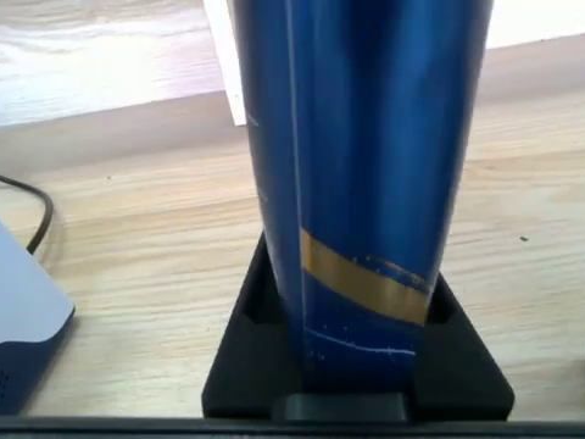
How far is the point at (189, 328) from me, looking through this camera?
approx. 20.1 cm
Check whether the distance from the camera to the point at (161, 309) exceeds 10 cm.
yes
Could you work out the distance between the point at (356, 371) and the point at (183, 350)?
approx. 14.5 cm
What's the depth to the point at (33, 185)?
approx. 35.9 cm
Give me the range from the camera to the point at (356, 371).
approx. 6.4 cm
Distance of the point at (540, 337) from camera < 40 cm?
yes
